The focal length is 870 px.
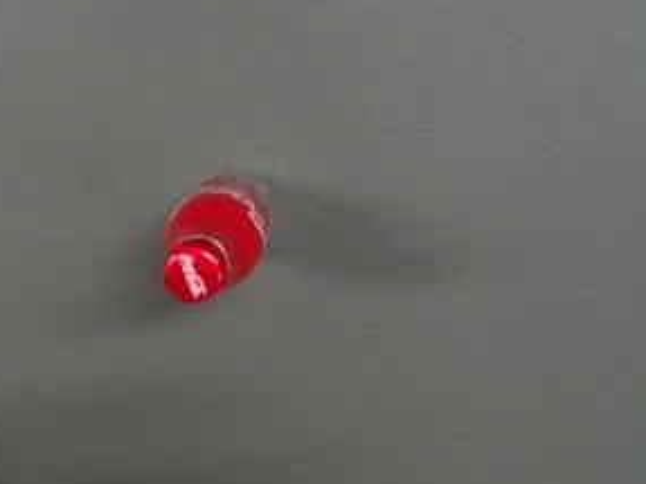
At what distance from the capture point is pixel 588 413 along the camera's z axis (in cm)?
60.7

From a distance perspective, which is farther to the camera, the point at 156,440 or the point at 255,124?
the point at 156,440

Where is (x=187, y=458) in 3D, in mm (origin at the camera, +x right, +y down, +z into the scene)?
(-94, 151, 607)

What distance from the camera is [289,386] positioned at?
59.8cm

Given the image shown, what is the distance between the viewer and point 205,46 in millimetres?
553

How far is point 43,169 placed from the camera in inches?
22.28

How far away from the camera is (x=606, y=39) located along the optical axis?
557 millimetres

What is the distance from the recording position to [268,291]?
1.919 ft

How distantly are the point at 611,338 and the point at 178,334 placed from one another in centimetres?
29.6

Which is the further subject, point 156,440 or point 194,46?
point 156,440

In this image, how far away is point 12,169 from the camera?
0.56 meters

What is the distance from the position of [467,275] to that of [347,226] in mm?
87

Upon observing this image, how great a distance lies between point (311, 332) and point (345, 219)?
8.1 cm

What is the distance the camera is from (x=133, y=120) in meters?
0.56

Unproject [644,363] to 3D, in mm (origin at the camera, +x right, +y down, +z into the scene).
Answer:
(223, 84, 601)

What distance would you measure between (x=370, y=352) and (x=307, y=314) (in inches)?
2.00

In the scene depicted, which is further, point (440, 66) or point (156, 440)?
point (156, 440)

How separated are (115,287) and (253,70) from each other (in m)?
0.17

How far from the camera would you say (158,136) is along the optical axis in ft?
1.85

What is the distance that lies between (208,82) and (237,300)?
14.6 cm

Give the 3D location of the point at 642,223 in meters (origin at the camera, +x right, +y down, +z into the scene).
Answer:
(0.214, -0.012, 0.582)
